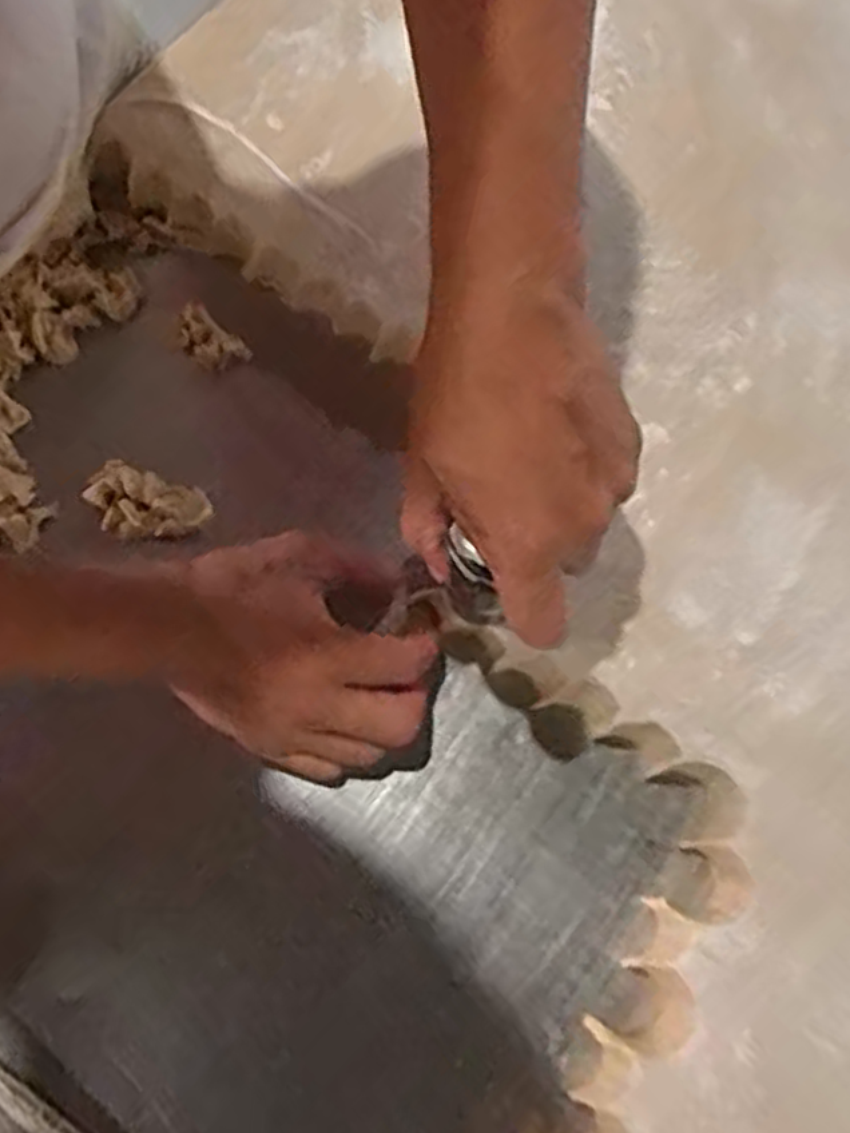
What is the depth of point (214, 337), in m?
0.54
